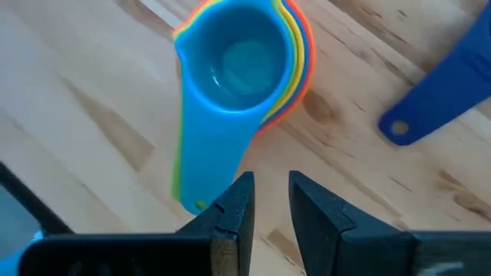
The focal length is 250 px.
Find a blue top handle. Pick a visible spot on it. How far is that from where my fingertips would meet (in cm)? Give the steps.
Where the fingertips would meet: at (274, 181), depth ~ 10.9 cm
Blue top handle: at (454, 87), depth ~ 15.7 cm
Ahead = object depth - fingertip depth = 15.7 - 10.9 = 4.8 cm
Right of the fingertips ~ 12.0 cm
Down from the fingertips ~ -5.1 cm
Straight-line distance = sqrt(ahead**2 + right**2 + down**2) = sqrt(4.8**2 + 12.0**2 + (-5.1)**2) = 13.9 cm
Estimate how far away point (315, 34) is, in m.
0.189
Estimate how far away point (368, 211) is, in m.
0.195
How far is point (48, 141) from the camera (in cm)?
25.2
